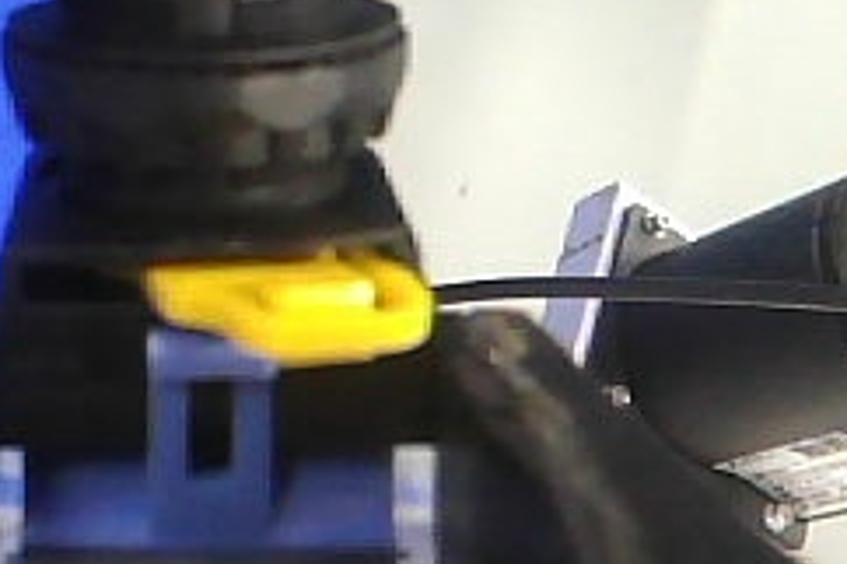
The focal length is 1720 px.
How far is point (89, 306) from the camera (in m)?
0.117
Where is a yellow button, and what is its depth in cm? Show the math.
Position in the image: (316, 310)
Edge pixels: (165, 319), (430, 301)
Apparent size = √((430 − 165)² + (319 − 301)²) = 266 px
Physical size ≈ 1.8 cm
Depth = focal length × physical size / apparent size = 1720 × 1.8 / 266 = 11.6 cm
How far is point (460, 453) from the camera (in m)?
0.116
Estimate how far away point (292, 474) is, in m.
0.121
